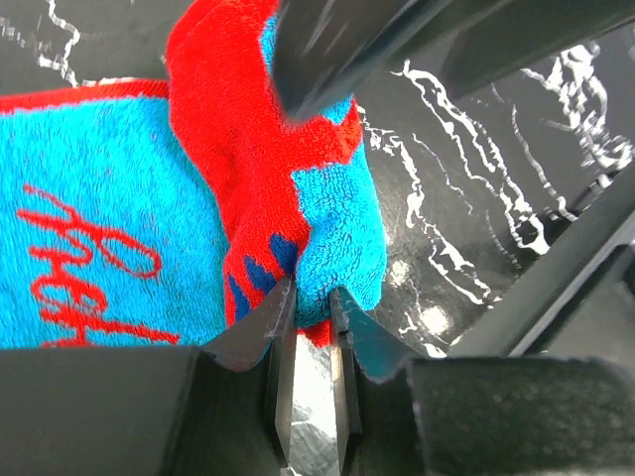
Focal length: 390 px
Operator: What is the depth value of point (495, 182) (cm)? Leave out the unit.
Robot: 24.4
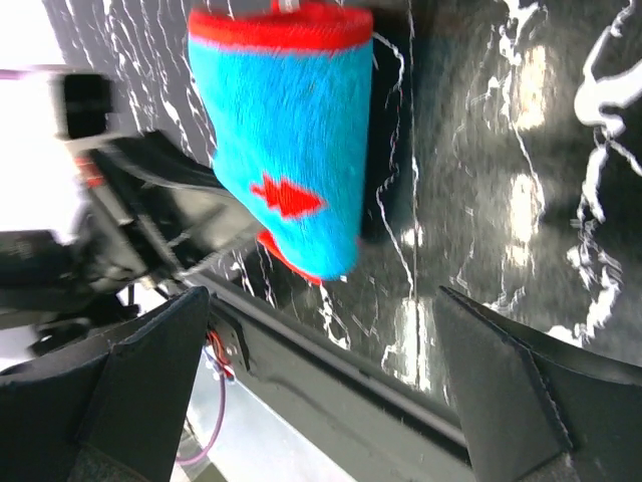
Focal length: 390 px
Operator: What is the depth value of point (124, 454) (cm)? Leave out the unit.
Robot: 8.7
